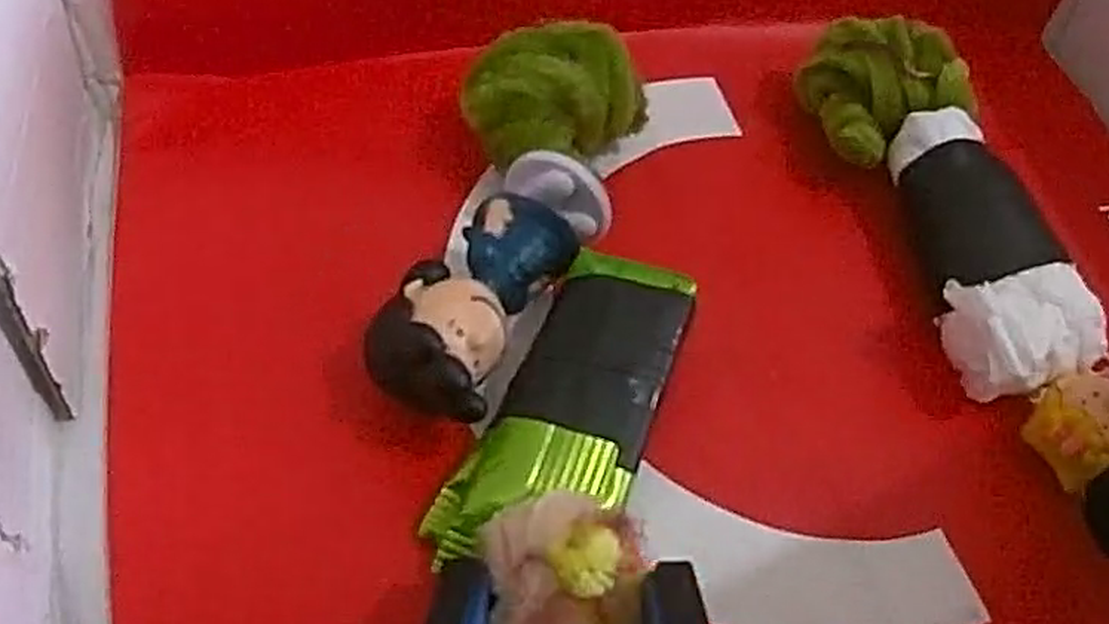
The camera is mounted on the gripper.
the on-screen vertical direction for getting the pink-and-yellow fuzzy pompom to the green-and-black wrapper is up
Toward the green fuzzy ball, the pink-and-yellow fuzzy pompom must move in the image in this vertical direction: up.
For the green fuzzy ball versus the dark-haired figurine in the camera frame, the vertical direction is up.
